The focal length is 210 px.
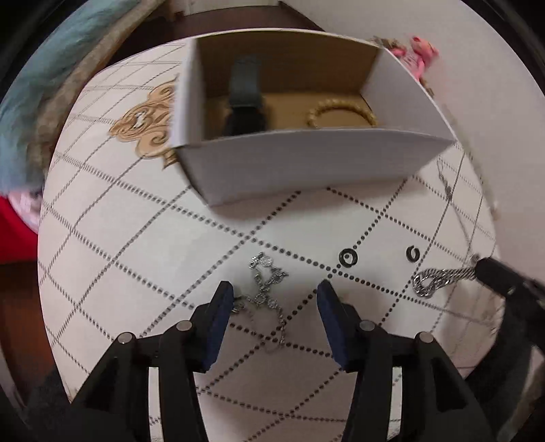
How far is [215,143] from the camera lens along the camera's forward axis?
0.075 m

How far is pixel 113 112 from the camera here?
156 millimetres

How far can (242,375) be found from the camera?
11.4 cm

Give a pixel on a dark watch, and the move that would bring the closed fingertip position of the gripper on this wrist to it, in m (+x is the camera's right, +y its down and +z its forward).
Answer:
[247, 99], offset (-0.016, -0.117, -0.020)

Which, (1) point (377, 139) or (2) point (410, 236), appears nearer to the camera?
(1) point (377, 139)

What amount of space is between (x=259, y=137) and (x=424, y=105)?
14.7 centimetres

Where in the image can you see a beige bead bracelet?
[341,114]

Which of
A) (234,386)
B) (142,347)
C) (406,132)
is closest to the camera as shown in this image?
(142,347)

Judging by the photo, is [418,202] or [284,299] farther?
[418,202]

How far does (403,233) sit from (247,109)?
15.1 cm

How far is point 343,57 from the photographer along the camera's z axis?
0.138 meters

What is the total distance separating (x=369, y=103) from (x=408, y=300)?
19.8cm

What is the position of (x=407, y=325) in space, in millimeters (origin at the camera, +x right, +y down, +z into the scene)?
(109, 77, 132)

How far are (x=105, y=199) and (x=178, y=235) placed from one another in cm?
8.2

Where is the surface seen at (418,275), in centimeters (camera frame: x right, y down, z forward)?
(12.1, 3.8, 14.3)

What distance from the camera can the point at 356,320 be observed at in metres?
0.082

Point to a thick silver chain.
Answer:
(439, 279)

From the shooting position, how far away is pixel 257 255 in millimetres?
135

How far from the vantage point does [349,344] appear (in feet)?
0.228

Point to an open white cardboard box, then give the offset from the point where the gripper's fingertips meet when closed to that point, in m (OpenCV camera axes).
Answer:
(307, 163), offset (0.018, -0.071, -0.022)

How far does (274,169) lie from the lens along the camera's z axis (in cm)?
10.8

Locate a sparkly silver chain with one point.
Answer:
[262, 297]
